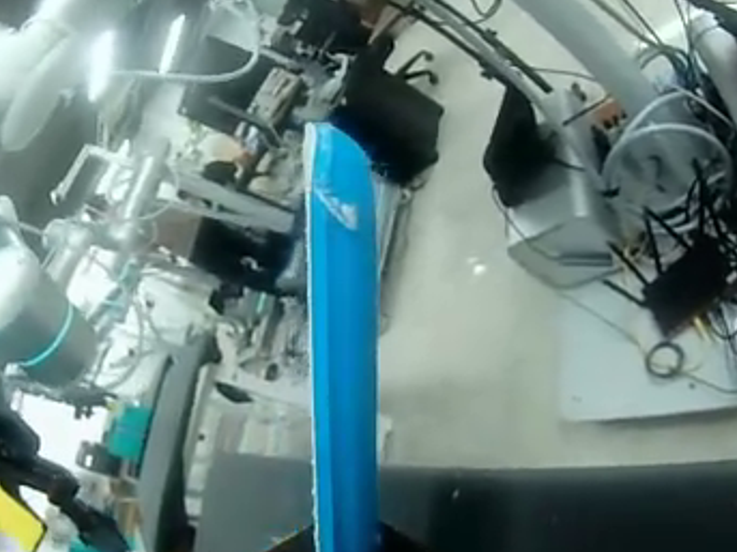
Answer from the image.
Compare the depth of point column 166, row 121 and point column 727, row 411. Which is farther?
Point column 166, row 121.

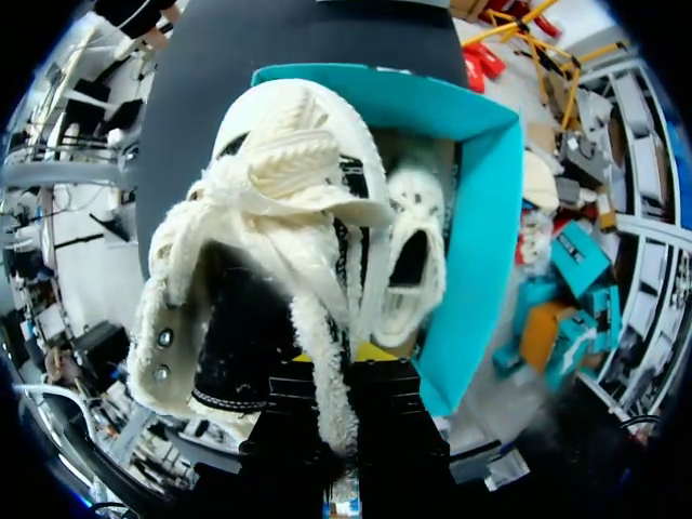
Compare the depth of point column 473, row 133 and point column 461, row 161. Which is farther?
Point column 461, row 161.

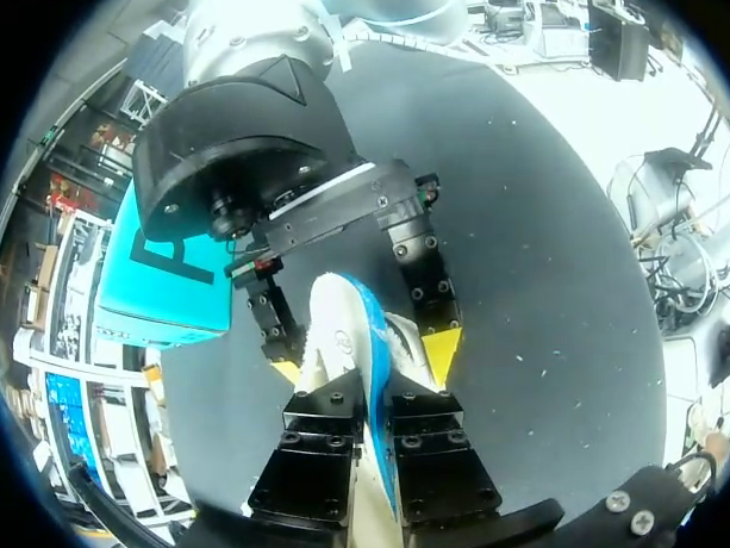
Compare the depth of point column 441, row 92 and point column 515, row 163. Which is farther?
Point column 441, row 92.

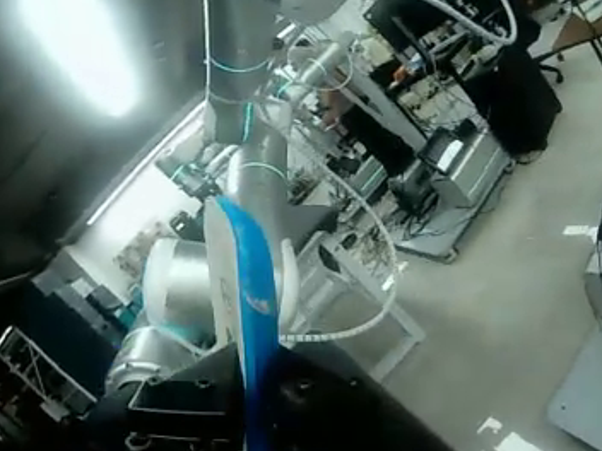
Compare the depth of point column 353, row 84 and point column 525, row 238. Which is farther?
Point column 353, row 84.

